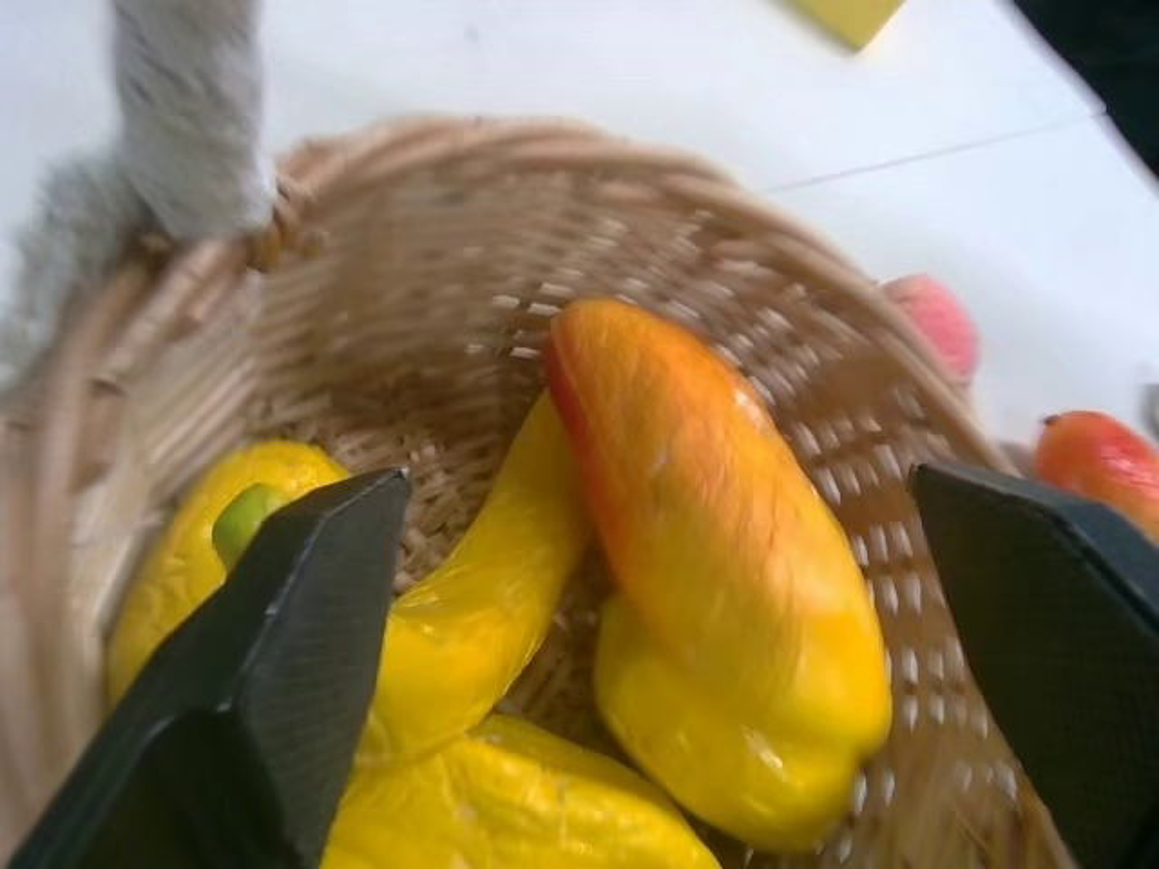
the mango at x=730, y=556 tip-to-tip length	4.5 in.
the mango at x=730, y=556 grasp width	1.9 in.
